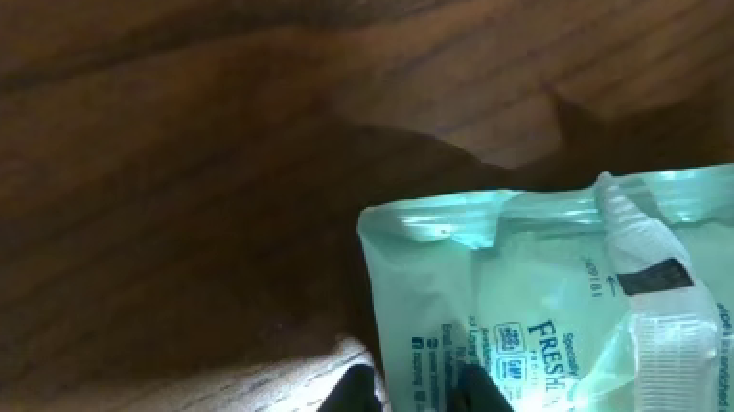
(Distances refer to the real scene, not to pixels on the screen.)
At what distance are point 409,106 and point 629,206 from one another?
0.04 meters

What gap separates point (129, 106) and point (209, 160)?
1.4 centimetres

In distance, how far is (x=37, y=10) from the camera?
0.09m

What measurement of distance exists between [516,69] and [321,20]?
3.3 cm

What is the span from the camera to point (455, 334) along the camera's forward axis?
95mm

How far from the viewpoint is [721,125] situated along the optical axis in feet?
0.36

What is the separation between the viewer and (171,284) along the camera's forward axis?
100 millimetres

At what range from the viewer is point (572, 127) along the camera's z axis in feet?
0.34

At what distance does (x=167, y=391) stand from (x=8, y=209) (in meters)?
0.04

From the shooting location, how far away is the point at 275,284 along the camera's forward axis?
0.336 ft

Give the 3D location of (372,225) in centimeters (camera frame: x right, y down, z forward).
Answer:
(0.1, 0.3, 9.8)

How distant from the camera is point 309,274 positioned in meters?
0.10

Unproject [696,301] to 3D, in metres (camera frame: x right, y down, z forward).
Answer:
(0.049, 0.014, 0.089)

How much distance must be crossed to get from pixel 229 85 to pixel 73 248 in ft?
0.11

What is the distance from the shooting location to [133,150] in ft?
0.31

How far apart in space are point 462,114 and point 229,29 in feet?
0.13

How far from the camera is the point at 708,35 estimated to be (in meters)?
0.10

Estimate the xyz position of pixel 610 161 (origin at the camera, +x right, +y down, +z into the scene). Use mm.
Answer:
(43, -8, 108)
